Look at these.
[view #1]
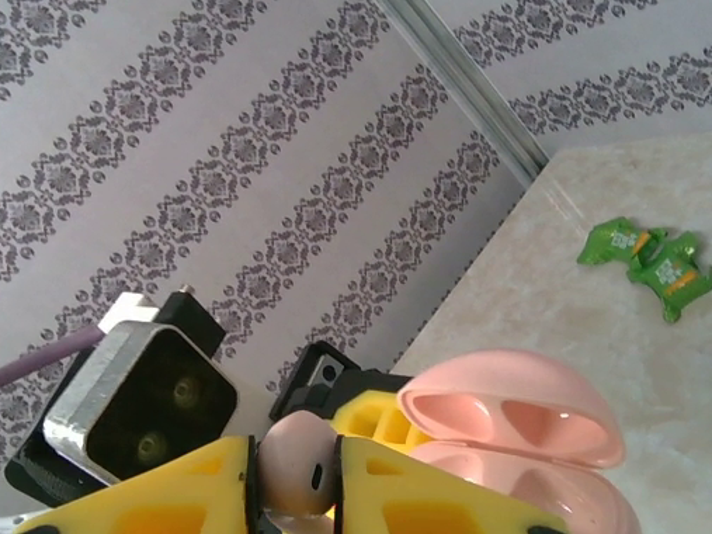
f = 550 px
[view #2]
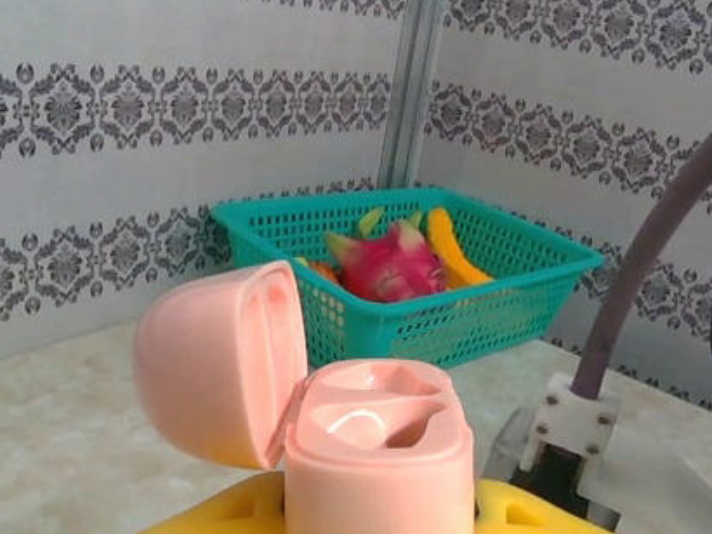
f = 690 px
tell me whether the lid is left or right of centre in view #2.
left
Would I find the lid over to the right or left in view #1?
right
